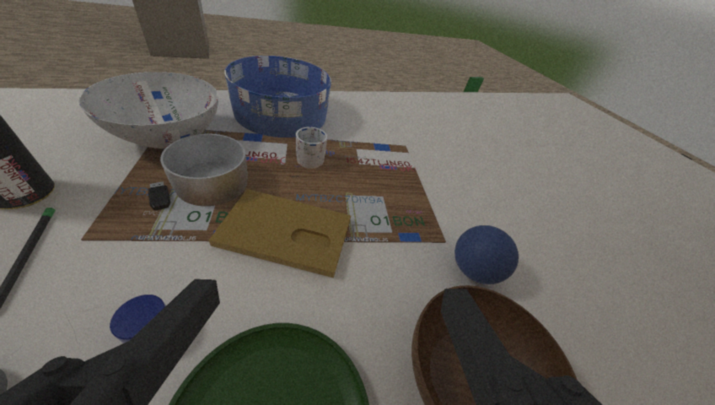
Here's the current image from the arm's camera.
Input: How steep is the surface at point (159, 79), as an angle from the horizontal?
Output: 76 deg
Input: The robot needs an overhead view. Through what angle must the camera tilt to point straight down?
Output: 46 deg
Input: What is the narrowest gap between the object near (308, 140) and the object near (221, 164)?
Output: 7 cm
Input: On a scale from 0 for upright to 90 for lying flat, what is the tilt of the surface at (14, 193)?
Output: 0 deg
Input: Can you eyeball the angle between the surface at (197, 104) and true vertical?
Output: 38 deg
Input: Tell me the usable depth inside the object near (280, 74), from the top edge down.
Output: 7 cm
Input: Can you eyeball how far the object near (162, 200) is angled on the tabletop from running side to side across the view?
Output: 59 deg
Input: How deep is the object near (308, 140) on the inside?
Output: 4 cm
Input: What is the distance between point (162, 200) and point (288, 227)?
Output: 15 cm
